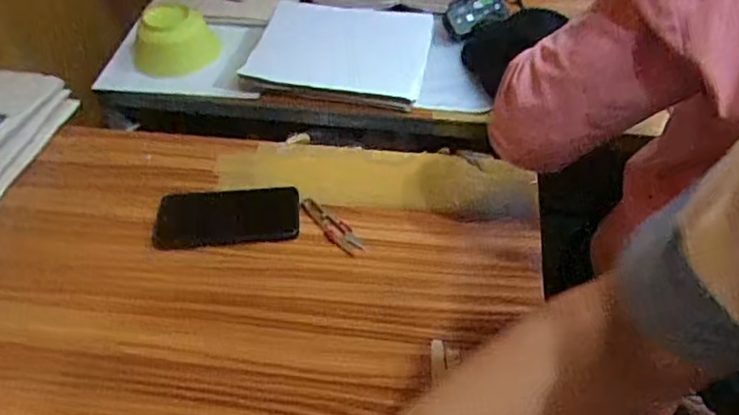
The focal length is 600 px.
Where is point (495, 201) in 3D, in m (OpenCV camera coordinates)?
(0.153, -0.007, 0.722)

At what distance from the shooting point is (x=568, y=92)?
480 mm

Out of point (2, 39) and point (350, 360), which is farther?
point (2, 39)

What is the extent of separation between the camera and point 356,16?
37.45 inches

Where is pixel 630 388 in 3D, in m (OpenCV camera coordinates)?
(0.158, 0.109, 0.362)

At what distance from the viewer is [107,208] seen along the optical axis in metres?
0.724

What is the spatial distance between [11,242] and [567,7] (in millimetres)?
954

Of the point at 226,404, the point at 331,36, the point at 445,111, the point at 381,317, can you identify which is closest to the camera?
the point at 226,404

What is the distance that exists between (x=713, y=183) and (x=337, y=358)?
377 mm

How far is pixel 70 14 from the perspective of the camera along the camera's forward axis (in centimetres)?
102.7

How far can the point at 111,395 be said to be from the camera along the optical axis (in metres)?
0.569

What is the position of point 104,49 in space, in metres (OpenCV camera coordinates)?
(-0.486, -0.289, 1.096)

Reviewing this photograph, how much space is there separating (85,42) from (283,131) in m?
0.465

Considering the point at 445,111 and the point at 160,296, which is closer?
the point at 160,296

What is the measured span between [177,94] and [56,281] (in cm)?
33.0

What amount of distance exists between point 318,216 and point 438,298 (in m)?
0.174

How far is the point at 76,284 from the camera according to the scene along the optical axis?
0.652m

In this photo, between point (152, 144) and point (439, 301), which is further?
point (152, 144)

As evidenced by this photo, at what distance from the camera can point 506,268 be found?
65.6 centimetres

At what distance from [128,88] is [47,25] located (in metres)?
0.282

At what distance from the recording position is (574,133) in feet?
1.616

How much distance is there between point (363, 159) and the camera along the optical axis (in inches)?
29.82

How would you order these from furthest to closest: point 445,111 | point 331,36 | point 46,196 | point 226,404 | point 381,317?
point 331,36
point 445,111
point 46,196
point 381,317
point 226,404
